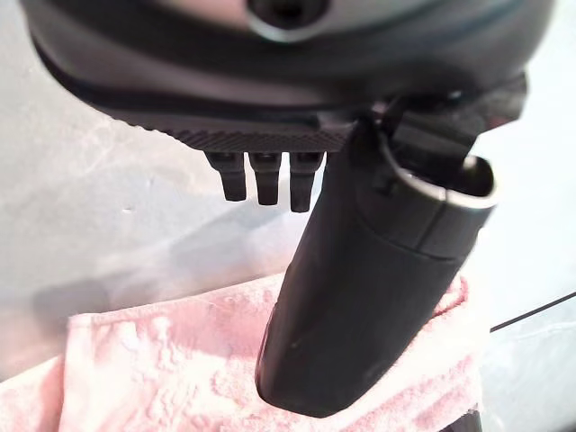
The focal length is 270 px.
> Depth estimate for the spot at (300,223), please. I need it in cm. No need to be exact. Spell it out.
twenty-six centimetres
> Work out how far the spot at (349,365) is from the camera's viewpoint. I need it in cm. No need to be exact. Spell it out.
seven centimetres
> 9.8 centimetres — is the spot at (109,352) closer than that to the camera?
no
